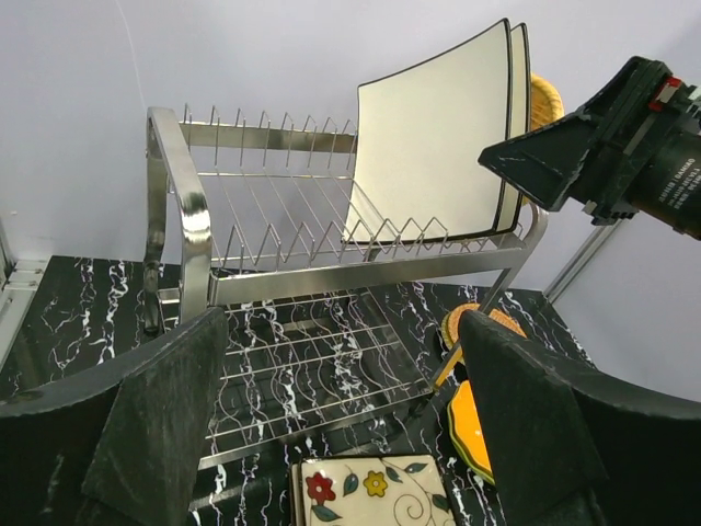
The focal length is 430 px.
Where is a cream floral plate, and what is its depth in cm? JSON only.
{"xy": [336, 490], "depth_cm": 56.6}
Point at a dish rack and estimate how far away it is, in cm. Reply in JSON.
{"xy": [292, 373], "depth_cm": 70.9}
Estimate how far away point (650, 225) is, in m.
0.893
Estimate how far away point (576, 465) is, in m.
0.076
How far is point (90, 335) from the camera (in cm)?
65.1
